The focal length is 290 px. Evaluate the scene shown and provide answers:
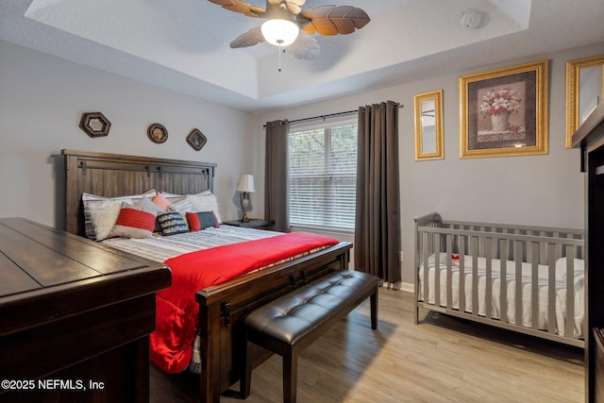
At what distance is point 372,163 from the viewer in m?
3.46

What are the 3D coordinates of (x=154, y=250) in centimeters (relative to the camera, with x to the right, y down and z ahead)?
(-113, 37, 223)

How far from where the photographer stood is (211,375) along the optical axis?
1.49 meters

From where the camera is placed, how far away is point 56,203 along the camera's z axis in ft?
9.20

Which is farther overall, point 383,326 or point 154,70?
point 154,70

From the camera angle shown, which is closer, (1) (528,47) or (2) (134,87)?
(1) (528,47)

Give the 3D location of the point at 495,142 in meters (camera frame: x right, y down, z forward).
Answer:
(1.89, -0.57, 2.85)

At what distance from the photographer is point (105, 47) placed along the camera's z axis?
2.57 m

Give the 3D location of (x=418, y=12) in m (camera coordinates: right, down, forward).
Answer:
(1.06, -1.72, 2.66)

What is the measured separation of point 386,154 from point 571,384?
2.40m

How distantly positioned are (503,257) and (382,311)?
1.16 meters

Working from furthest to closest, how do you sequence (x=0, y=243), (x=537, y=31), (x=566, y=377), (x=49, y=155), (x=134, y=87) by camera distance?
(x=134, y=87), (x=49, y=155), (x=537, y=31), (x=566, y=377), (x=0, y=243)

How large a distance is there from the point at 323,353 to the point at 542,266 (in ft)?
6.70

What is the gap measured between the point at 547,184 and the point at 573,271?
1.03 meters

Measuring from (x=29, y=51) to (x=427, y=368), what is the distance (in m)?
4.15

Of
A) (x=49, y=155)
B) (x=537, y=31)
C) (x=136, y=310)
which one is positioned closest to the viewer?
(x=136, y=310)

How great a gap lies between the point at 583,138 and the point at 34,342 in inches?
56.3

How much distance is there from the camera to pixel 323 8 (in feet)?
6.47

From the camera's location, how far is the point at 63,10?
2.26 metres

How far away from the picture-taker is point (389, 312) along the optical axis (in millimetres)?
2771

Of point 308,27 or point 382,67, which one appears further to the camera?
point 382,67

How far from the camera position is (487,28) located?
93.7 inches

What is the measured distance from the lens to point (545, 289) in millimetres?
2059
